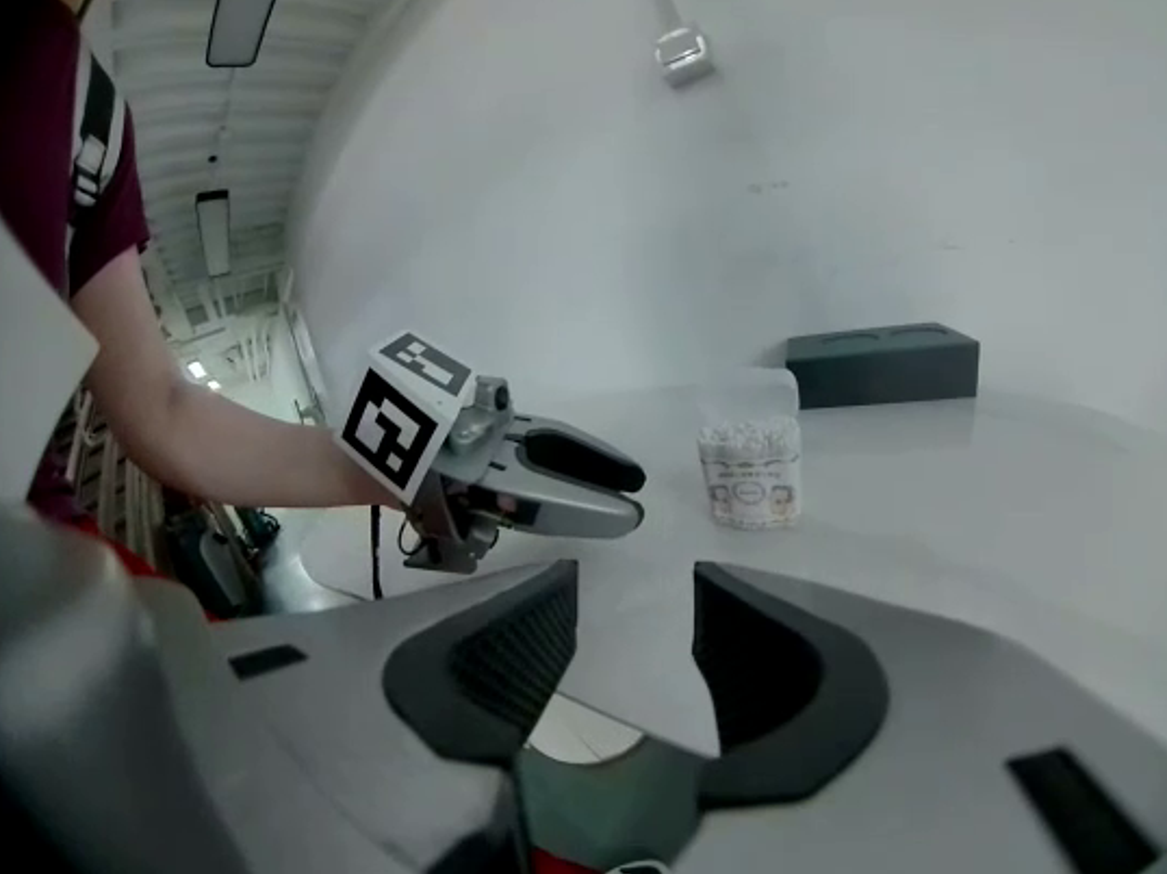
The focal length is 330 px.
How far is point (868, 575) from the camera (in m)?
0.156
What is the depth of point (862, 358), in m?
0.343
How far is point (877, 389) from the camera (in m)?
0.343
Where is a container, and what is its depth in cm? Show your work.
Position in the image: (753, 473)
Edges: (699, 452), (801, 447)
Apparent span = √((801 − 699)² + (452 − 447)²) = 102 px
True span ≈ 6.9 cm
Depth = focal length × true span ÷ apparent span = 330 × 6.9 ÷ 102 = 22.3 cm
